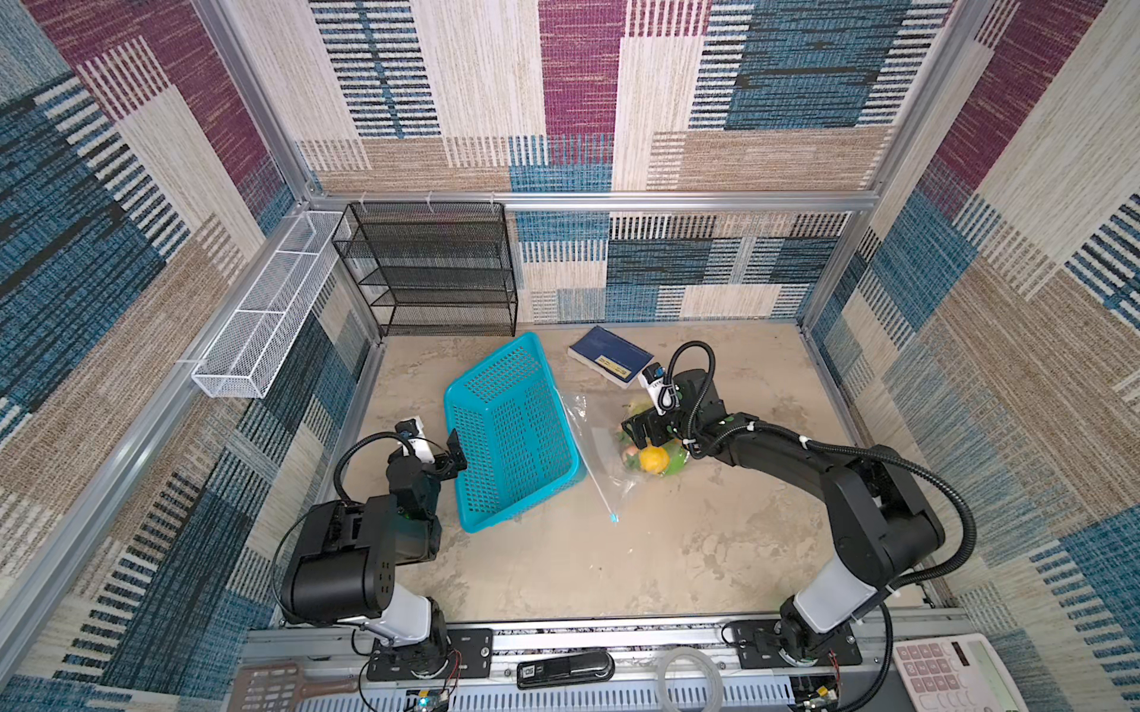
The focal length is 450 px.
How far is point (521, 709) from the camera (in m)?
0.708
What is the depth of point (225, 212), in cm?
73.7
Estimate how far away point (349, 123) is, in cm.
83.9
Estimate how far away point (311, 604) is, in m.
0.442
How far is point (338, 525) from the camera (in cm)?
52.8
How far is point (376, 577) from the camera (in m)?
0.456
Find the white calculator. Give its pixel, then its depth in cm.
(955, 673), 70.8 cm
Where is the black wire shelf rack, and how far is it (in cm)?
(423, 269), 111.8 cm
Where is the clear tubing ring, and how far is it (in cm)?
(663, 699), 71.0 cm
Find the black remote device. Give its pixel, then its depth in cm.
(598, 665), 68.5 cm
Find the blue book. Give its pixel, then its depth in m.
(610, 355), 1.145 m
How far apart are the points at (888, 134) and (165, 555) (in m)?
1.403
